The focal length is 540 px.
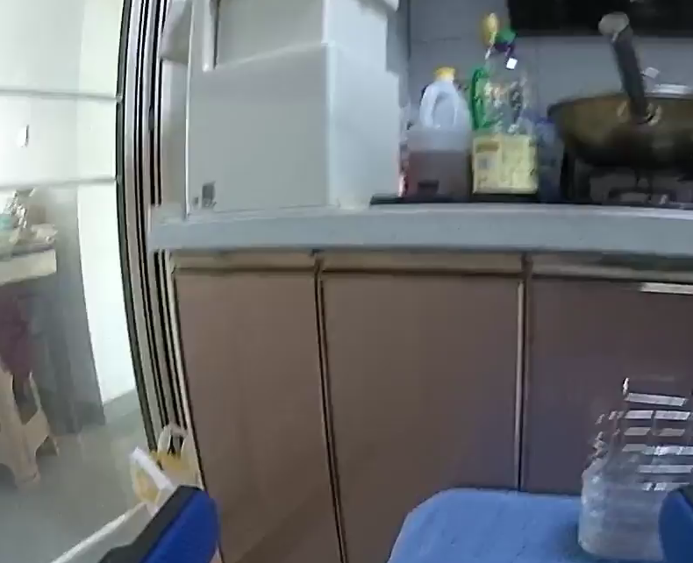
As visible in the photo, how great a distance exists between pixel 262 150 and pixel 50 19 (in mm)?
560

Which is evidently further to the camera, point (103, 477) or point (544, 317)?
point (103, 477)

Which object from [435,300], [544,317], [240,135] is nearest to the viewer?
[544,317]

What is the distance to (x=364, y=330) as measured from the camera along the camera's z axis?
26.09 inches

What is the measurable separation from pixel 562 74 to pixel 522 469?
0.830 meters

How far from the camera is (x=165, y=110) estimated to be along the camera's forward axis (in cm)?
96.3

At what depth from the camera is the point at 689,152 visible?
654mm

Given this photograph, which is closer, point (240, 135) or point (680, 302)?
point (680, 302)

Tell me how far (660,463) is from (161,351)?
2.865 feet

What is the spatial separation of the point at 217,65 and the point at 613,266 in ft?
1.974

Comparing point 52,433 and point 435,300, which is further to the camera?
point 52,433

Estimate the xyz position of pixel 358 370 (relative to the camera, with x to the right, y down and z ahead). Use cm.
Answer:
(1.4, 11.2, 67.6)

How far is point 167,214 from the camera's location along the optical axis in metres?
0.789

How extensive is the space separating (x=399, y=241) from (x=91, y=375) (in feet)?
2.283

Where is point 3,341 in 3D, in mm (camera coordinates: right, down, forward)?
(-595, 85, 786)

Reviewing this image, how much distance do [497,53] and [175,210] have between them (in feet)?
1.807

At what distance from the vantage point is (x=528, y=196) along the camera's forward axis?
0.776 metres

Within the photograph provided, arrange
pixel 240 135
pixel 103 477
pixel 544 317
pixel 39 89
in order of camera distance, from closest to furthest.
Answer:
pixel 544 317, pixel 240 135, pixel 39 89, pixel 103 477

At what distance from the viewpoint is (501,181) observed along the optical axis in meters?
0.772

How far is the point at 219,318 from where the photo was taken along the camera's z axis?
2.516 ft

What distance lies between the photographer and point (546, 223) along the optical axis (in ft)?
1.762

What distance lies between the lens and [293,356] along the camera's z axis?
718 mm

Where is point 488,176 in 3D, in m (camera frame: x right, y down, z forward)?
(0.209, -0.161, 0.782)
